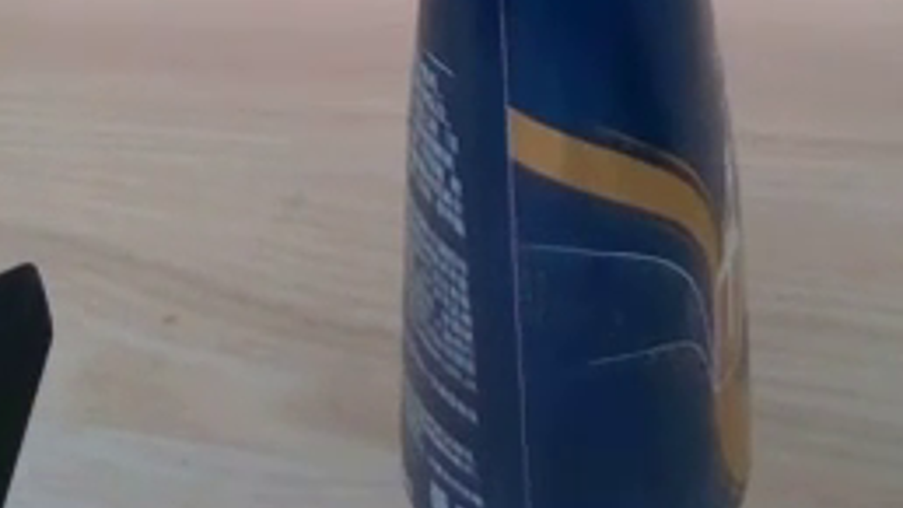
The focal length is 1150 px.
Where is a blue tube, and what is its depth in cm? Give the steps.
Position in the image: (572, 208)
Edge pixels: (411, 182), (733, 182)
Span in pixels = 733 − 411 = 322 px
True span ≈ 3.8 cm
Distance from the camera = focal length × true span ÷ span in pixels = 1150 × 3.8 ÷ 322 = 13.6 cm
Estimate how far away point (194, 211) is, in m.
0.310
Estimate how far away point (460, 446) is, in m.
0.156
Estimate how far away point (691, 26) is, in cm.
12.3
